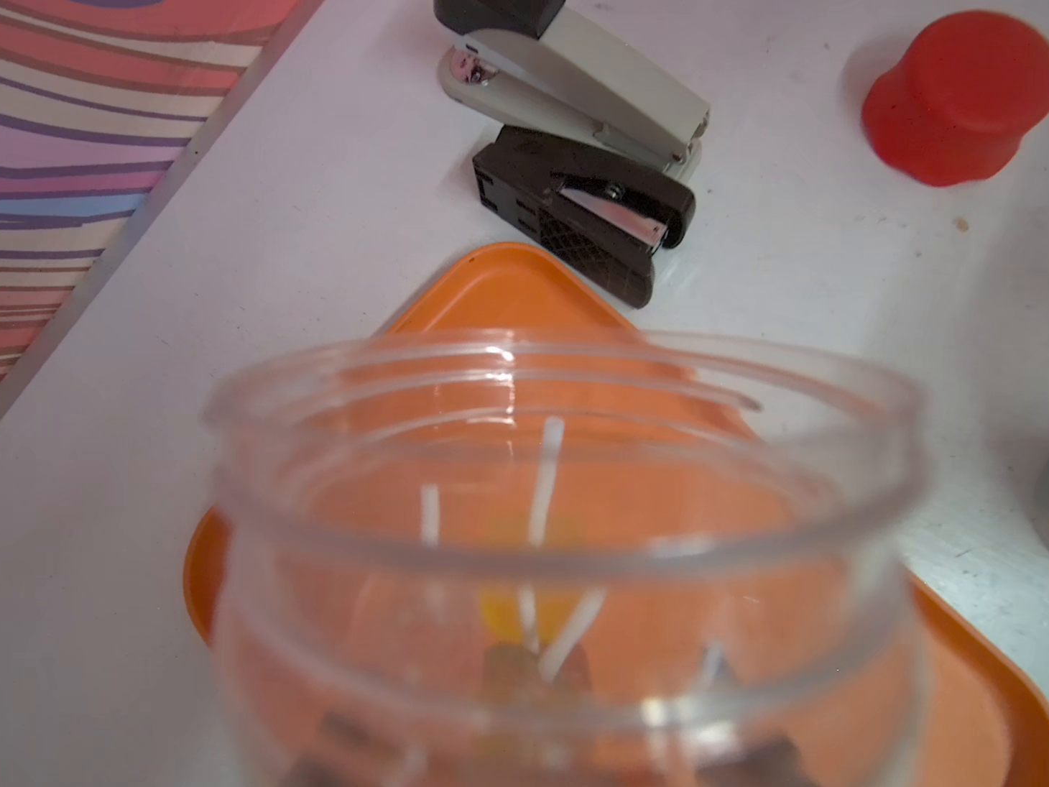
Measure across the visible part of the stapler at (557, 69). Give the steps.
Actual size ≈ 13.3 cm
Endpoints: (457, 37), (708, 117)
Apparent size = sqrt((708 - 457)^2 + (117 - 37)^2) = 263 px
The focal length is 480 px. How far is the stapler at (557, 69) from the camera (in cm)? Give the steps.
Distance from the camera = focal length * actual size / apparent size = 480 * 13.3 / 263 = 24.3 cm
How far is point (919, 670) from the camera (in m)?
0.193
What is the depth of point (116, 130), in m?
0.281
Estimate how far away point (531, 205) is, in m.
0.236
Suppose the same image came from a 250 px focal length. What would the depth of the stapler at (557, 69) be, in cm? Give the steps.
Distance from the camera = focal length * actual size / apparent size = 250 * 13.3 / 263 = 12.6 cm
